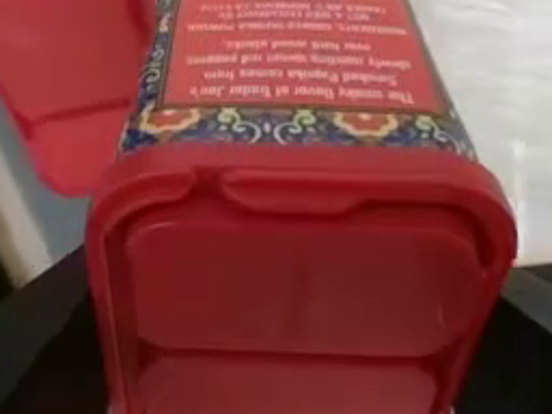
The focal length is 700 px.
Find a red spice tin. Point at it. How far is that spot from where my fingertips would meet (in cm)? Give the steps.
Where the fingertips would meet: at (277, 267), depth ~ 11.0 cm
Red spice tin: at (300, 223), depth ~ 7.1 cm
Forward = object depth - fingertip depth = 7.1 - 11.0 = -3.9 cm
Right of the fingertips ~ -0.1 cm
Down from the fingertips ~ -1.1 cm
Total distance = sqrt(forward**2 + right**2 + down**2) = sqrt((-3.9)**2 + (-0.1)**2 + (-1.1)**2) = 4.1 cm
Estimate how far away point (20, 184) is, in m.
0.308
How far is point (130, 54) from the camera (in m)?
0.169
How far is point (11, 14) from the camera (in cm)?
16.4
